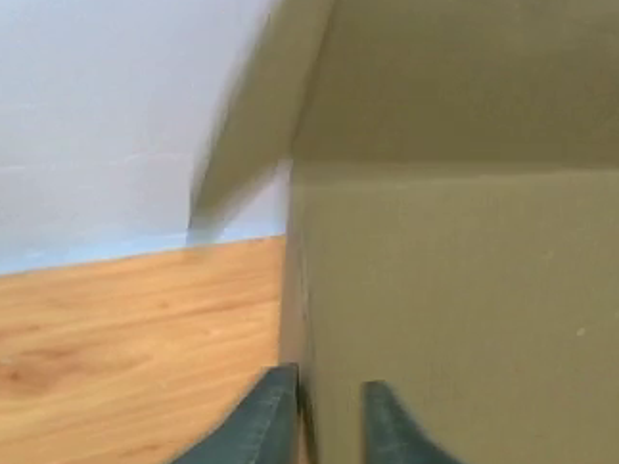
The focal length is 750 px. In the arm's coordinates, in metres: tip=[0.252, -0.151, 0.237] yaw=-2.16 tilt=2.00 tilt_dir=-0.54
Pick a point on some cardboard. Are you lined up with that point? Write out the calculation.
Cardboard: at (539, 232)
Spot straight below the gripper: below the picture
Offset right in the picture ≈ 0.066 m
Offset up in the picture ≈ 0.097 m
Picture right, in the arm's axes = (cos(yaw), sin(yaw)) = (cos(-2.16), sin(-2.16)) = (-0.556, -0.831)
Picture up, in the arm's axes = (-sin(yaw), cos(yaw)) = (0.831, -0.556)
Move = offset right * picture right + offset up * picture up = 0.066 * (-0.556, -0.831) + 0.097 * (0.831, -0.556) = (0.044, -0.109) m
Target = tip + move = (0.252, -0.151) + (0.044, -0.109) = (0.296, -0.260) m
Length of the move = sqrt(0.044^2 + (-0.109)^2) = 0.118 m
Lined up (within 0.02 m)? 0.118 >= 0.02, so no
